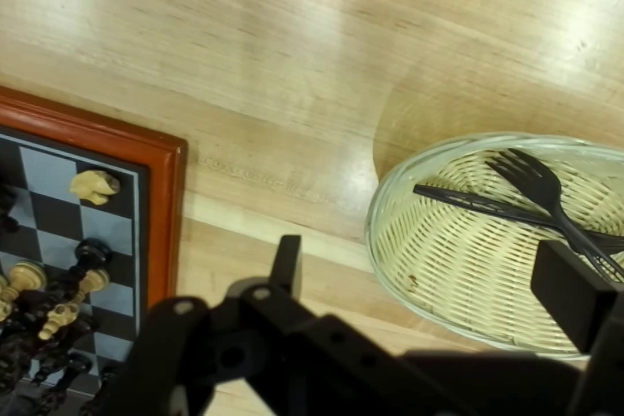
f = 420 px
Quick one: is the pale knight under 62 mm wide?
yes
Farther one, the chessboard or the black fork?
the chessboard
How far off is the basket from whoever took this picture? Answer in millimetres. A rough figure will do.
319 mm
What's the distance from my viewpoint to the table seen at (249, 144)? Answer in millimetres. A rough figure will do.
300 mm
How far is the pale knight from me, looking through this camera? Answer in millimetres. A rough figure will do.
303 mm
